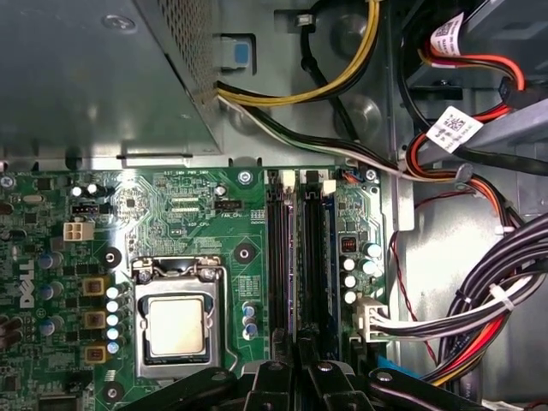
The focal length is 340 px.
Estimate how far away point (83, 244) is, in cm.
19.0
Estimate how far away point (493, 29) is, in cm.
14.2
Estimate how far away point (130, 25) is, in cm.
6.7
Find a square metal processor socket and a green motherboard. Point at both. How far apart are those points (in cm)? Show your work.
Square metal processor socket: pixel (175, 333), depth ≈ 18.5 cm
Green motherboard: pixel (82, 233), depth ≈ 17.8 cm
Offset in the image plane ≈ 7.3 cm
Depth offset = 18.5 - 17.8 = 0.7 cm
Distance = sqrt(offset in the image plane^2 + depth offset^2) = sqrt(7.3^2 + 0.7^2) = 7.3 cm
